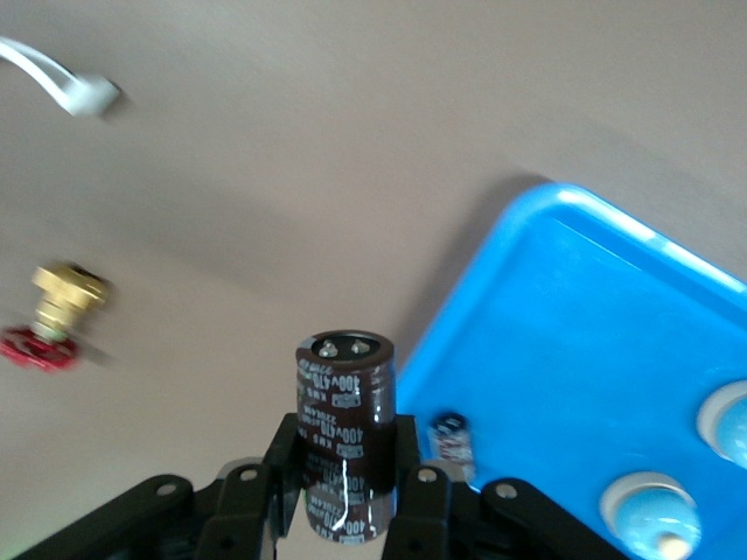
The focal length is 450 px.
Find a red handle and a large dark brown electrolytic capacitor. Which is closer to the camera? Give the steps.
Red handle: at (47, 351), depth ≈ 33.0 cm
Large dark brown electrolytic capacitor: at (343, 403), depth ≈ 13.0 cm
Depths: 13.0 < 33.0
Answer: large dark brown electrolytic capacitor
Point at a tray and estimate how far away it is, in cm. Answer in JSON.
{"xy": [584, 315], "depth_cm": 31.9}
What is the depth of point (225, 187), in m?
0.313
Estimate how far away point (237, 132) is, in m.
0.302
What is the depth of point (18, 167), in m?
0.320
